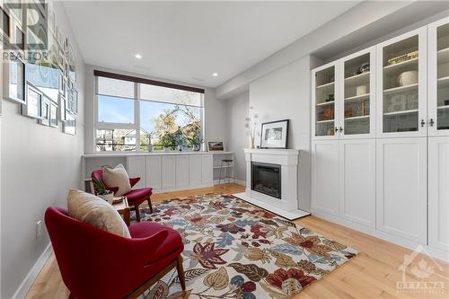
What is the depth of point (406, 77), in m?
2.188
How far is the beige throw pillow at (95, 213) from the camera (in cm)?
113.8
